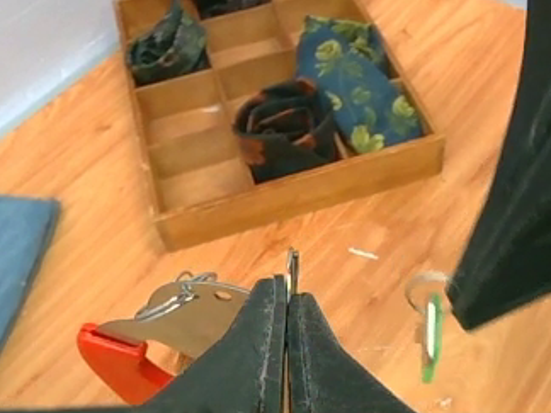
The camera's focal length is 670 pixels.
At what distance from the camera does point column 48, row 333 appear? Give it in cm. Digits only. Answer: 56.0
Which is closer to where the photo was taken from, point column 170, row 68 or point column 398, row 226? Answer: point column 398, row 226
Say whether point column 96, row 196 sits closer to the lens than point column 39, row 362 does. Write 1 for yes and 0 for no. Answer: 0
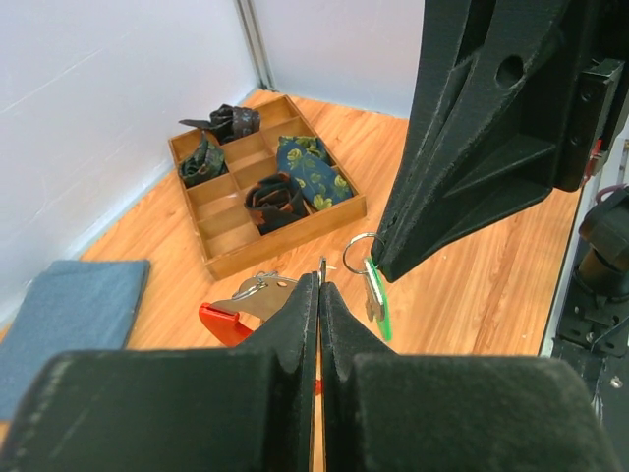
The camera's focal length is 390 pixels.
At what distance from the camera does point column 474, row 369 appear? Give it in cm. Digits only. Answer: 3.4
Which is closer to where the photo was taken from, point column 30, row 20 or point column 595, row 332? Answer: point column 595, row 332
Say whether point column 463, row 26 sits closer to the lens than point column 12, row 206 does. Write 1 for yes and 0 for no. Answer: 1
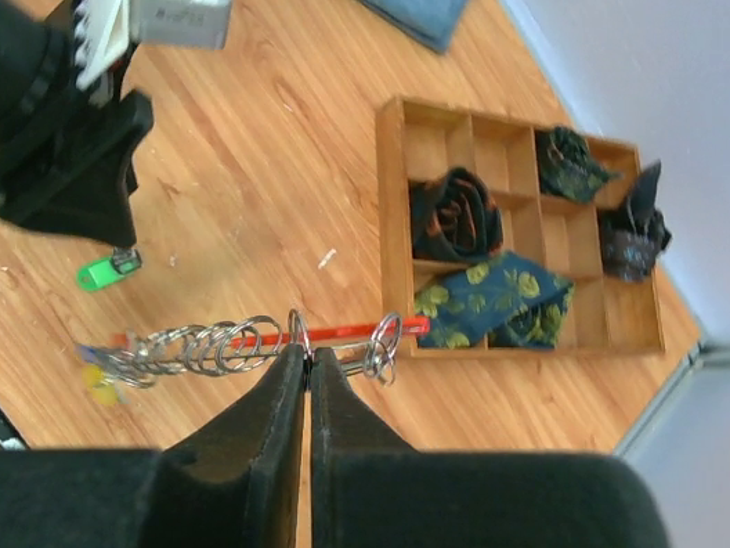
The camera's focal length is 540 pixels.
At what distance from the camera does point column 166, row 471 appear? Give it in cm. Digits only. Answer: 3.8
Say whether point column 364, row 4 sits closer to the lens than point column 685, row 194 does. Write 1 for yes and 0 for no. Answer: 1
